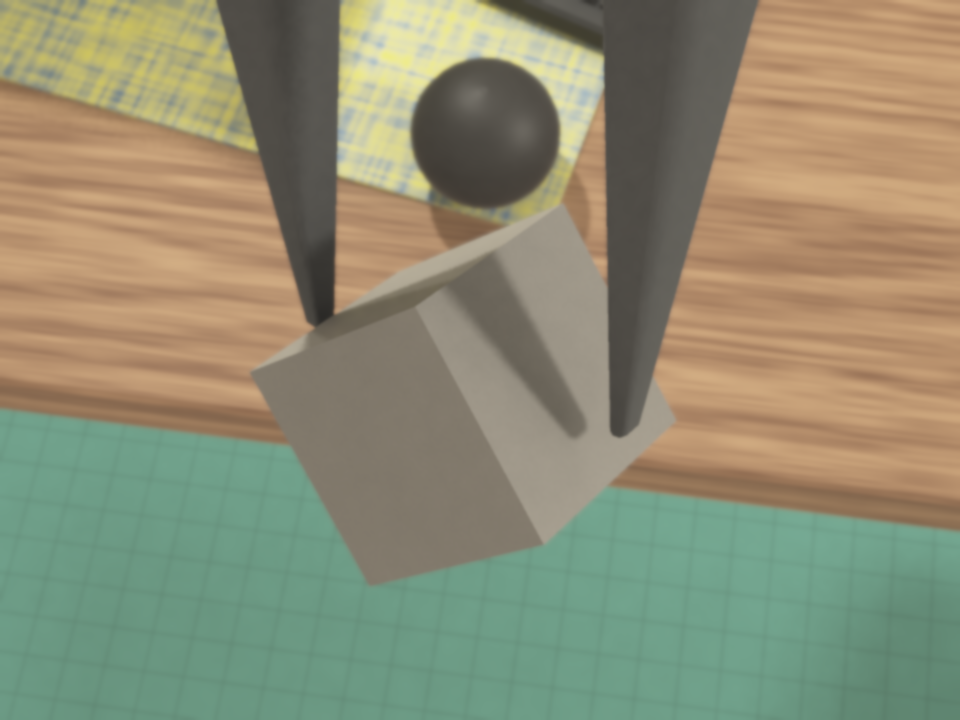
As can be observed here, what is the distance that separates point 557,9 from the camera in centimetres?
72.8

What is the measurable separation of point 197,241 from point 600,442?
378mm

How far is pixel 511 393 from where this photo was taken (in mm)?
341

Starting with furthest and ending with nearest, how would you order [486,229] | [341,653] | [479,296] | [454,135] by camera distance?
[341,653]
[486,229]
[454,135]
[479,296]

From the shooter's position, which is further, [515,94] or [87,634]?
[87,634]

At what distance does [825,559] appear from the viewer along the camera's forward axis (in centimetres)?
143.7

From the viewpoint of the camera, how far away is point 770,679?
1.40m

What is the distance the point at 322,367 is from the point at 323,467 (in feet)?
0.08

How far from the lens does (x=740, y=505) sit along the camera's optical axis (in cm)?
145.9

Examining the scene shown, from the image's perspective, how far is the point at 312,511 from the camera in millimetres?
1466

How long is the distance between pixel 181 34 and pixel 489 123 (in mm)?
159

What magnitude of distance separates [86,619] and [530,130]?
0.88 meters

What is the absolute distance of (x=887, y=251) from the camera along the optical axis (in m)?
0.69

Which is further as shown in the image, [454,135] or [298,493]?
[298,493]

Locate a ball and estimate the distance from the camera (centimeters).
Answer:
(485, 133), 65.7 centimeters

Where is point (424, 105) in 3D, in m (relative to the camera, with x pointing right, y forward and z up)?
(-0.020, 0.670, 0.093)

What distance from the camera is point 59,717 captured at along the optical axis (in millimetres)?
1398

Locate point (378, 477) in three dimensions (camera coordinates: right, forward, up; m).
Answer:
(-0.020, 0.355, -0.023)
